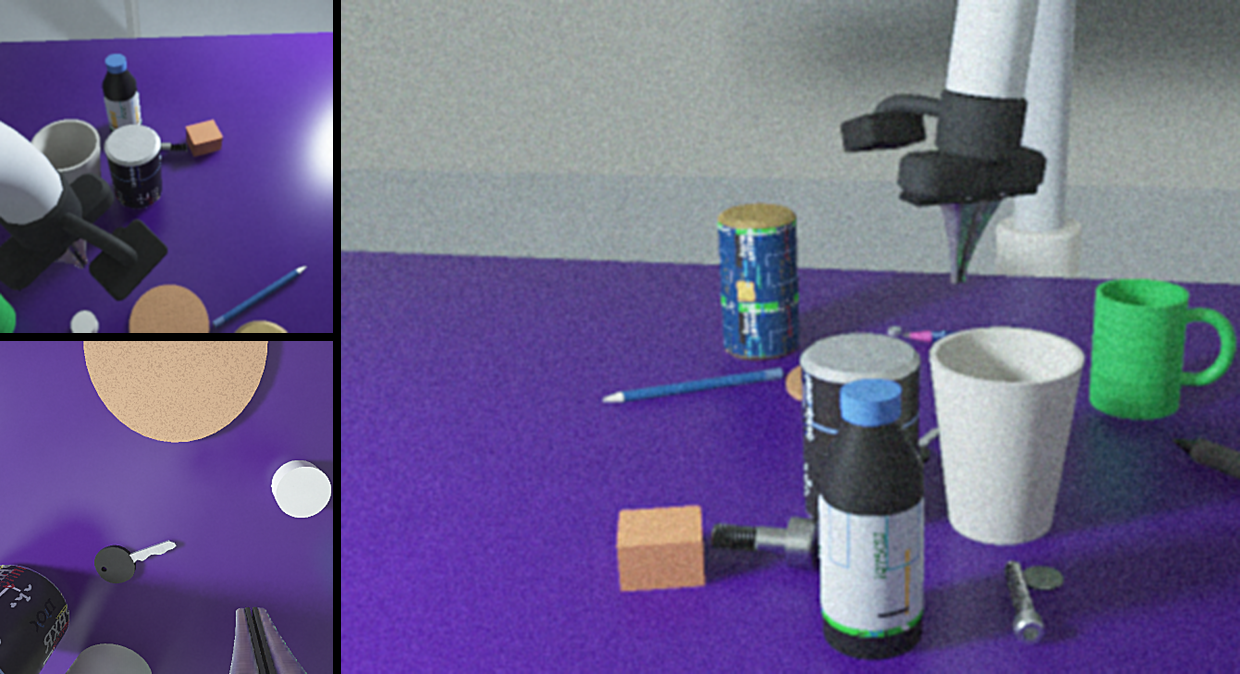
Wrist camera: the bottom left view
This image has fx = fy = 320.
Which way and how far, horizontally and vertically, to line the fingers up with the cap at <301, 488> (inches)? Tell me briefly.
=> Needs 1.6 inches to the right and 0.5 inches up to point at the cap at <301, 488>.
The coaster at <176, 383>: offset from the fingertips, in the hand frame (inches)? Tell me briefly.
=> Head 1.0 inches to the left, 2.5 inches up and 4.1 inches forward.
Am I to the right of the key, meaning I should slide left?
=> Yep
